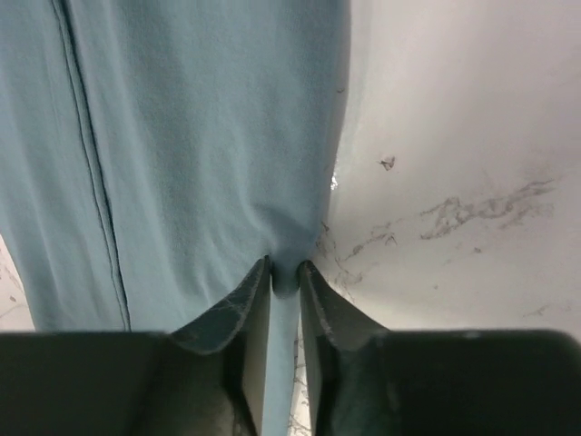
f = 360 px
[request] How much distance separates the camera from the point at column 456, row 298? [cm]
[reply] 12.8 cm
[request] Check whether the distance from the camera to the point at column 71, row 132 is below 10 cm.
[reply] no
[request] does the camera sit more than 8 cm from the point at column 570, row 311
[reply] yes
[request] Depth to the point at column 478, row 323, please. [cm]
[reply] 12.8 cm
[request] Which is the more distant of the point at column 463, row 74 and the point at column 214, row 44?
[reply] the point at column 214, row 44
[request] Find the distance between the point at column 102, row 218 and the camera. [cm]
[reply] 19.9 cm
